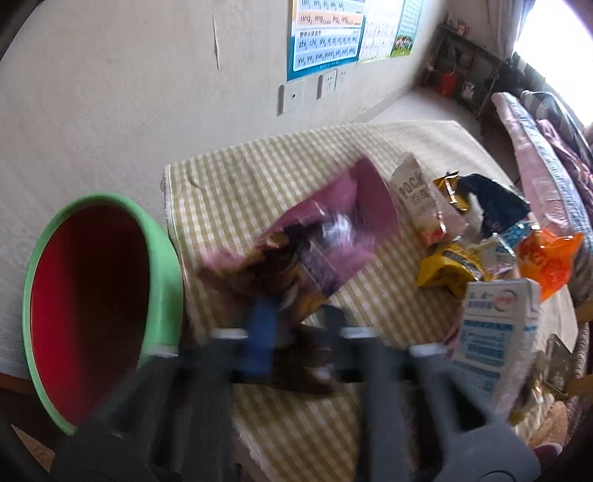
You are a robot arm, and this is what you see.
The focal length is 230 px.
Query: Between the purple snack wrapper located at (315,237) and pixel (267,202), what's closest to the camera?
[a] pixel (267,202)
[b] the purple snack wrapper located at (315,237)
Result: [b]
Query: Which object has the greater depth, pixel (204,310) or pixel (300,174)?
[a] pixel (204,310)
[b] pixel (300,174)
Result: [b]
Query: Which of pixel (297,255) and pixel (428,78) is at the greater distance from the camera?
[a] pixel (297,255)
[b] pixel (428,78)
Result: [b]
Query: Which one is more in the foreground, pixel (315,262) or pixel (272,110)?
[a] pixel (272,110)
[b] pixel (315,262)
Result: [b]
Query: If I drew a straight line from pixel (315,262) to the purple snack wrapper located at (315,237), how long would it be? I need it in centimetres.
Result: 1.2 cm
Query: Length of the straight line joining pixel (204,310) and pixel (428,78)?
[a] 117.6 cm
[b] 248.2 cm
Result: [b]
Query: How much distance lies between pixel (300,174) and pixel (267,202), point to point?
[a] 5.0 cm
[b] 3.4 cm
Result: [a]
